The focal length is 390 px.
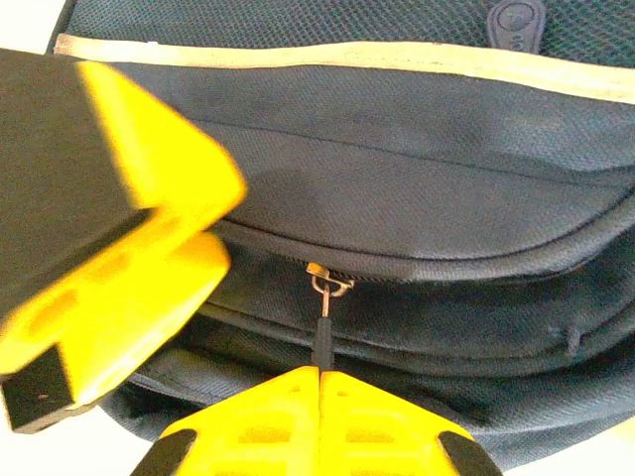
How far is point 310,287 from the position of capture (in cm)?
13.0

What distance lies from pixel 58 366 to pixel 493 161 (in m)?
0.14

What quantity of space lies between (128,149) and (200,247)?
0.227ft

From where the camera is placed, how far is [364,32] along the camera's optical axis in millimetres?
125

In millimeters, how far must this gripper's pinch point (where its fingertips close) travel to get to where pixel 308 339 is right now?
35

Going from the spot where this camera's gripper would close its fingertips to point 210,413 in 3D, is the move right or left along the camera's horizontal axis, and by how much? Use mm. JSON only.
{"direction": "left", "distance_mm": 20}

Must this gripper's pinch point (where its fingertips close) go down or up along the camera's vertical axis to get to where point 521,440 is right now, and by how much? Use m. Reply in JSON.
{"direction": "down", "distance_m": 0.022}

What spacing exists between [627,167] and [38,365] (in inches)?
6.56

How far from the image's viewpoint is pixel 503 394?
11.0 centimetres

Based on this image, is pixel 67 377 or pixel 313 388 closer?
pixel 313 388

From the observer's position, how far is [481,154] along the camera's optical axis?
4.27 inches

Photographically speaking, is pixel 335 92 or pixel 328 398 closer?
pixel 328 398

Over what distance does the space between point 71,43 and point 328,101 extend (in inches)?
5.29

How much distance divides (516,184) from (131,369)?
0.12m

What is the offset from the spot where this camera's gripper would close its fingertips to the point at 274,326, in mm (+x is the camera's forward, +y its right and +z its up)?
(40, -15, 7)

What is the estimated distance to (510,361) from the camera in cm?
10.9

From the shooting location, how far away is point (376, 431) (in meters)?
0.07

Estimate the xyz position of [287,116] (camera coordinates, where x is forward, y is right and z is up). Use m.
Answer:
(0.130, -0.010, 0.041)

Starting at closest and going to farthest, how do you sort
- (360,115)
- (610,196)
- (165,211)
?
(165,211) → (610,196) → (360,115)

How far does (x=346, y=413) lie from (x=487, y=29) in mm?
110

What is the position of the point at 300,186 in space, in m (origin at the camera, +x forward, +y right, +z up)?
(0.122, -0.005, 0.017)

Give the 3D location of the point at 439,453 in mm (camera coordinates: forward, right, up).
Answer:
(58, 18, -32)

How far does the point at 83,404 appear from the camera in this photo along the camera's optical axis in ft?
0.36

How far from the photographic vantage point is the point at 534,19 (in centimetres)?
10.6

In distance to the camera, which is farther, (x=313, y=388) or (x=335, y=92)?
(x=335, y=92)

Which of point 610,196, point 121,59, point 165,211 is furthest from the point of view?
point 121,59

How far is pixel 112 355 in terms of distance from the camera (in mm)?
114
